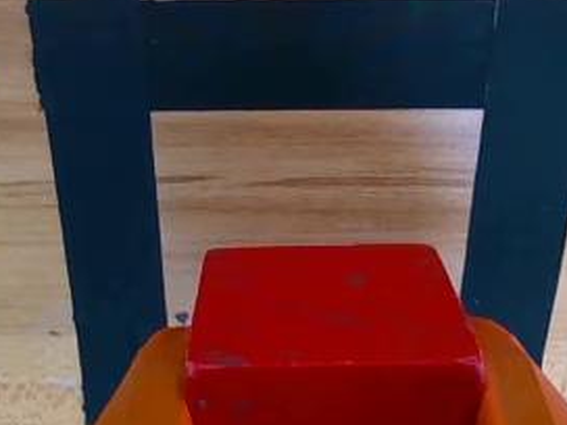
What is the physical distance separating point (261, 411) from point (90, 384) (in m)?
0.082

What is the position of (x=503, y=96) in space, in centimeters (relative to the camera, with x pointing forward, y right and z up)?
(15.5, 4.0, 2.1)

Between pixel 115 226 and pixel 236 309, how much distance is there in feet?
0.179

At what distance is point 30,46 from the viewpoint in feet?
0.498

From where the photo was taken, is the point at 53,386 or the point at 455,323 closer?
the point at 455,323

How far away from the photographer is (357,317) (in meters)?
0.117

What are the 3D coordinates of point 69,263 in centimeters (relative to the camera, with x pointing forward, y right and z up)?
(16.9, -4.4, -1.1)

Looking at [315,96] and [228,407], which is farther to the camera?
[315,96]

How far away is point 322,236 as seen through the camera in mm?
166

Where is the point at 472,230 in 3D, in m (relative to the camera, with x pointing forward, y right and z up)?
(0.165, 0.038, -0.004)

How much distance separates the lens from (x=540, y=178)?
161 millimetres

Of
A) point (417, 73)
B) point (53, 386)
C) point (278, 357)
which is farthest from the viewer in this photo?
point (53, 386)

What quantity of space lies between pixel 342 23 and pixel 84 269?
0.233 feet

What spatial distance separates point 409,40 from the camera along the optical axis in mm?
151

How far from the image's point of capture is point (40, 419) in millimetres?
184

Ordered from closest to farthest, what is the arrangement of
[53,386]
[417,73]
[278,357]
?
1. [278,357]
2. [417,73]
3. [53,386]

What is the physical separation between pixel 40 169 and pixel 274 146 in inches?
1.80

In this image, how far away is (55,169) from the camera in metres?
0.161

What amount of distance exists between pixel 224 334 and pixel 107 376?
0.075m

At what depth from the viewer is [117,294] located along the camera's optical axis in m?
0.172

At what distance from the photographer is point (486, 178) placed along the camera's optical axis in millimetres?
161

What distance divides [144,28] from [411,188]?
0.191 feet
